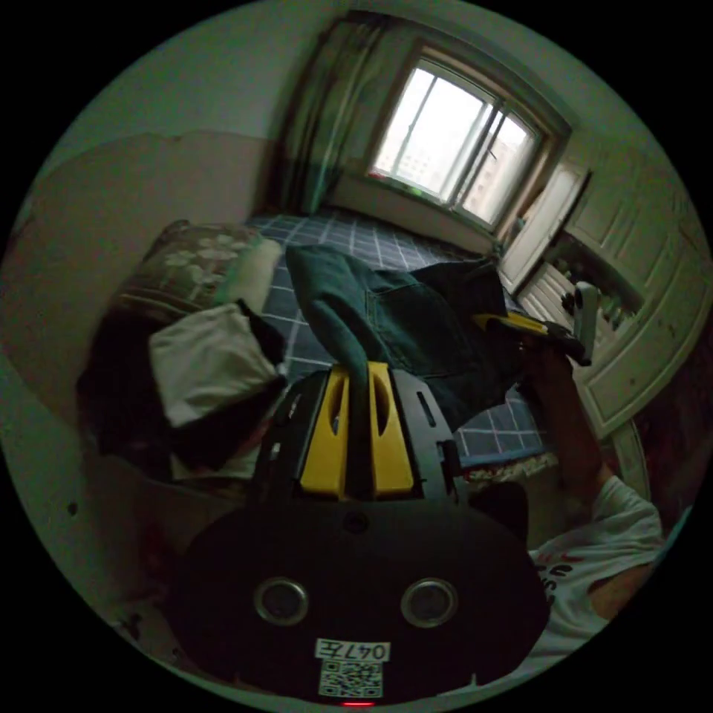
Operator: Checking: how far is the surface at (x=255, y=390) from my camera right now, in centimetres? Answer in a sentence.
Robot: The surface at (x=255, y=390) has a depth from the camera of 36.6cm.
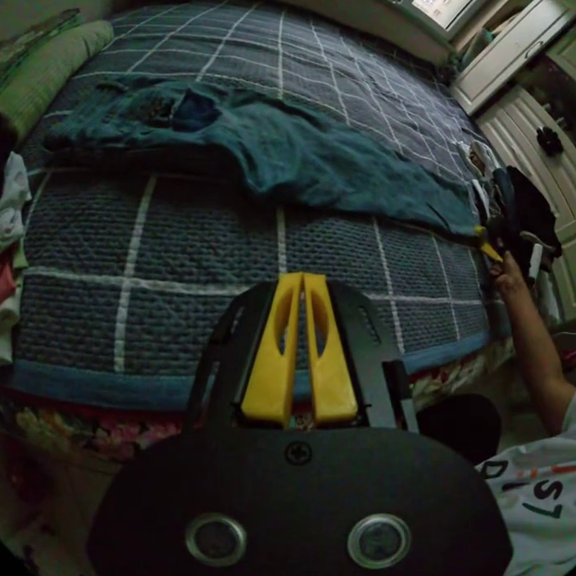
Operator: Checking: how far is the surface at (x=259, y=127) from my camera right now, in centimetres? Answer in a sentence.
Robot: The surface at (x=259, y=127) has a depth from the camera of 34.2cm.
